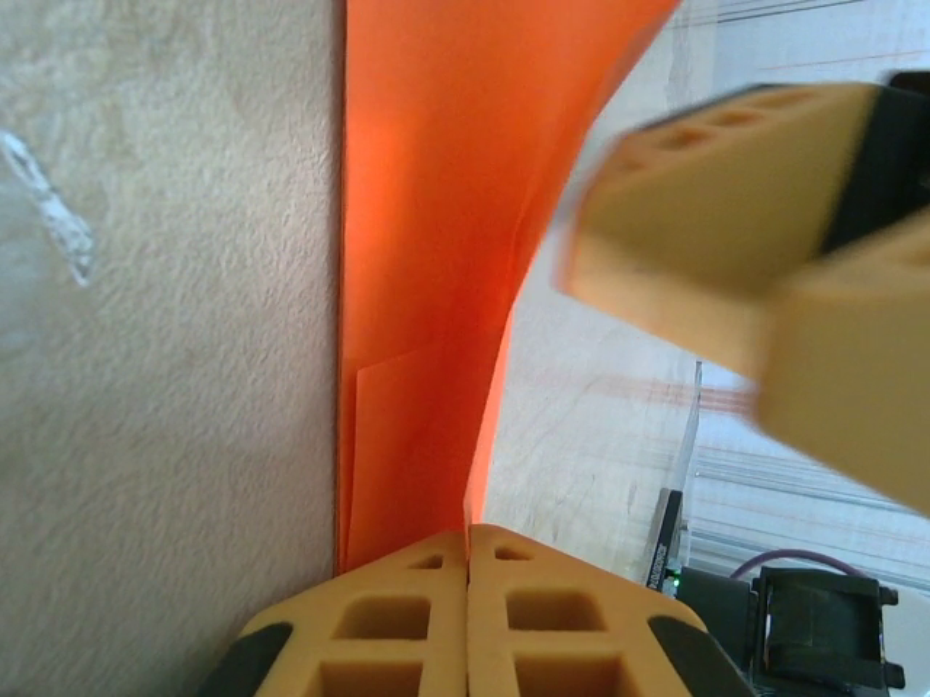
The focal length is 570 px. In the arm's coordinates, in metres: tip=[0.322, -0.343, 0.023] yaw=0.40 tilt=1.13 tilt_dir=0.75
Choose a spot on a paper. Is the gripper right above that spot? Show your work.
Paper: at (436, 219)
Going straight down, the gripper lands at: (413, 538)
Offset right in the picture: about 0.005 m
Offset up in the picture: about 0.055 m
Picture right, in the arm's axes = (cos(yaw), sin(yaw)) = (cos(0.40), sin(0.40)) = (0.921, 0.389)
Picture up, in the arm's axes = (-sin(yaw), cos(yaw)) = (-0.389, 0.921)
Move = offset right * picture right + offset up * picture up = 0.005 * (0.921, 0.389) + 0.055 * (-0.389, 0.921) = (-0.017, 0.053) m
Target = tip + move = (0.322, -0.343) + (-0.017, 0.053) = (0.305, -0.290) m
Distance to move = sqrt((-0.017)^2 + 0.053^2) = 0.056 m
Lined up (within 0.02 m)? 0.056 >= 0.02, so no
